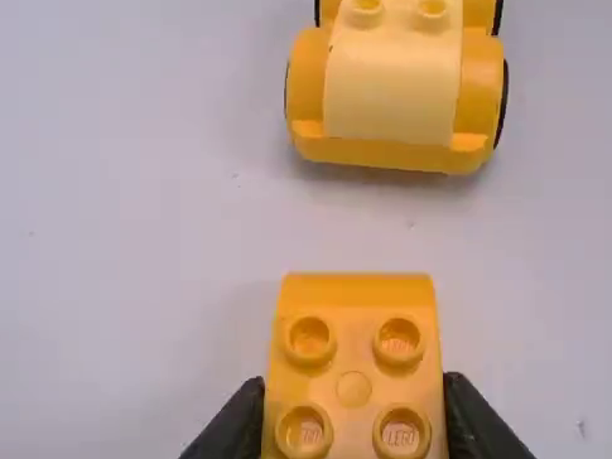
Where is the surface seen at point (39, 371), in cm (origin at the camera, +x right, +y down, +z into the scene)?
(-6.2, 3.3, 12.1)

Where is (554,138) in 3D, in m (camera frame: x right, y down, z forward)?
(0.077, -0.028, 0.145)

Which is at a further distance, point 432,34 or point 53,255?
point 53,255

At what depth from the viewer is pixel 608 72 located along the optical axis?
16.0 centimetres

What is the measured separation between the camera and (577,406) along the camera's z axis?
0.101m

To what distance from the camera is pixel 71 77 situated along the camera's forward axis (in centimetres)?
18.6

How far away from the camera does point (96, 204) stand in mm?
149

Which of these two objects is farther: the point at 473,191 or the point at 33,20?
the point at 33,20

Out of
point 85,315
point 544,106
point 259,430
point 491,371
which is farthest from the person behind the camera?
point 544,106

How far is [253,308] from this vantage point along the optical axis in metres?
0.124

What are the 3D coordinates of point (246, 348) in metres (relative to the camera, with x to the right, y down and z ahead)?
(-0.014, 0.028, 0.118)

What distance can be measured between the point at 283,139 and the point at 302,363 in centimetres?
8.6

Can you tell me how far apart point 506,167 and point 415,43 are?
1.93 inches

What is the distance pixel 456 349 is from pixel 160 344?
7.0 centimetres

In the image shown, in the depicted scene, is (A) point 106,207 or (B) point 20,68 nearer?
(A) point 106,207

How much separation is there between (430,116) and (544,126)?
2.15 inches

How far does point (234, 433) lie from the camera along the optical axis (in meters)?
0.072

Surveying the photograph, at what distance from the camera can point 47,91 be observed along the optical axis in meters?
0.182

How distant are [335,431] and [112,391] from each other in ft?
0.192

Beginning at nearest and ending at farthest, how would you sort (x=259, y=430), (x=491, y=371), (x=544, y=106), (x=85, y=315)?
(x=259, y=430), (x=491, y=371), (x=85, y=315), (x=544, y=106)

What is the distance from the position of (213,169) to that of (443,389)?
0.316ft

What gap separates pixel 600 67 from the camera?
0.530ft

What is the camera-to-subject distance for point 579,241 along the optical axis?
124mm
